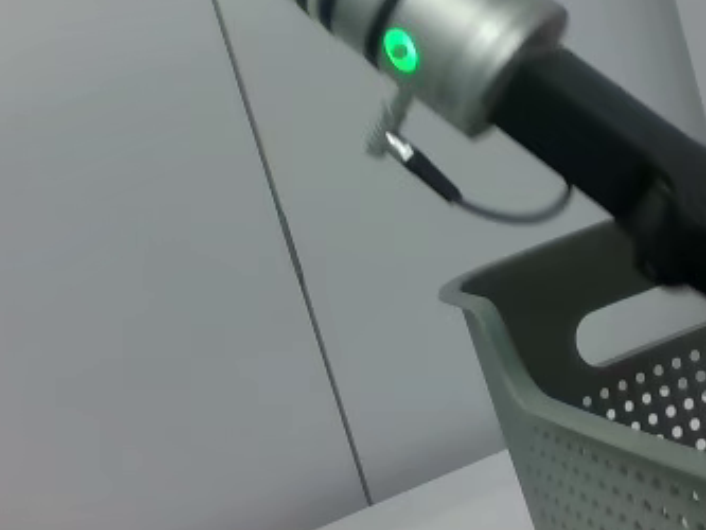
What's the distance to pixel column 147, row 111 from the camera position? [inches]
34.9 in

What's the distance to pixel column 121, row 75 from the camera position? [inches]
34.6 in

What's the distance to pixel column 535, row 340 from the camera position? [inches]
23.4 in

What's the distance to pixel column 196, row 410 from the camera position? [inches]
36.1 in

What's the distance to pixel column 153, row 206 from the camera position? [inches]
35.2 in

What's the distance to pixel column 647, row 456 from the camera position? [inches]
15.9 in

